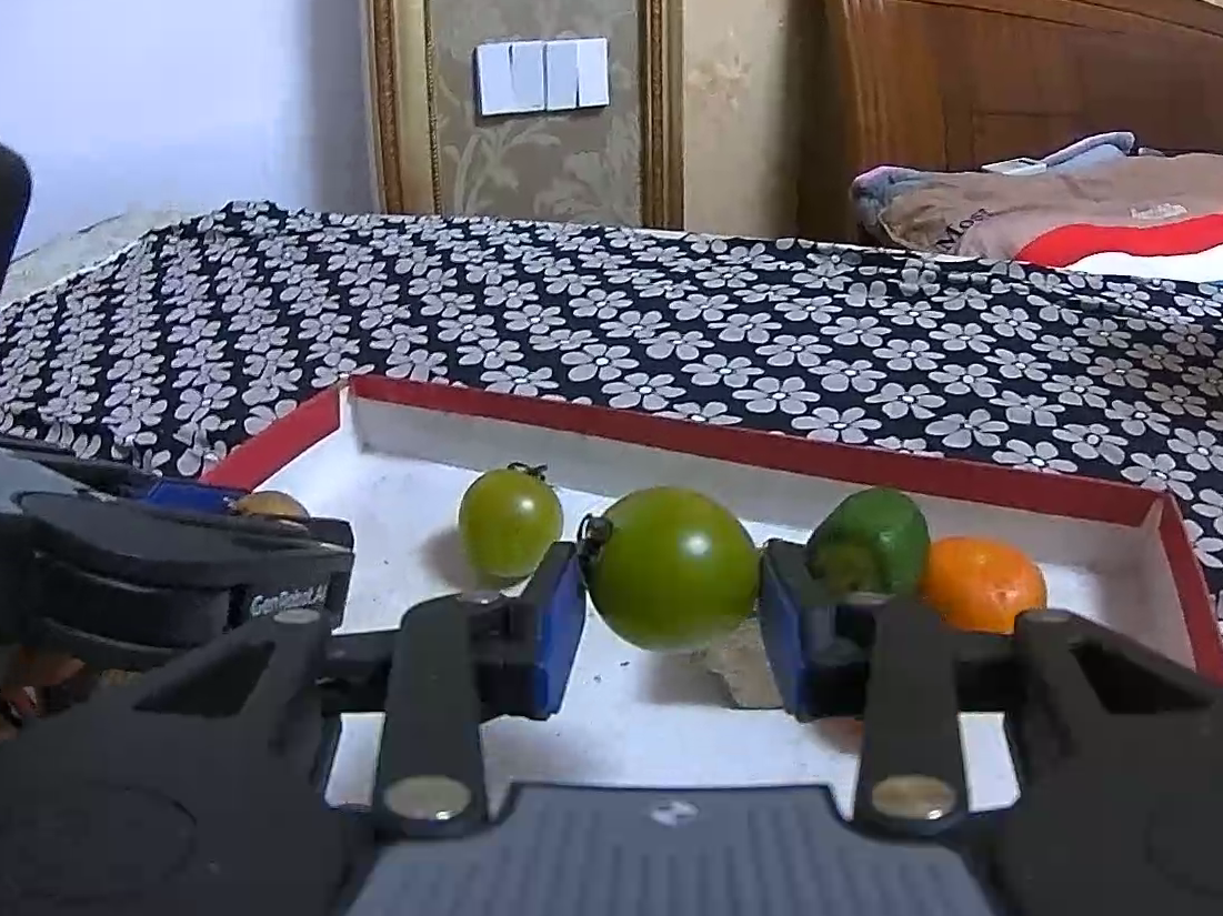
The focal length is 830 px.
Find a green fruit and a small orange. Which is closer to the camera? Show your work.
Green fruit: pixel (672, 570), depth ≈ 13.3 cm
Small orange: pixel (974, 580), depth ≈ 21.0 cm
Compare the depths: 13.3 < 21.0
Answer: green fruit
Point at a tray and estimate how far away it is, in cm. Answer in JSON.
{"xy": [382, 454], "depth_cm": 32.7}
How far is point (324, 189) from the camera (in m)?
1.017
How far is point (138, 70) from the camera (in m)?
0.831
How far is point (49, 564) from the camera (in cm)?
10.0
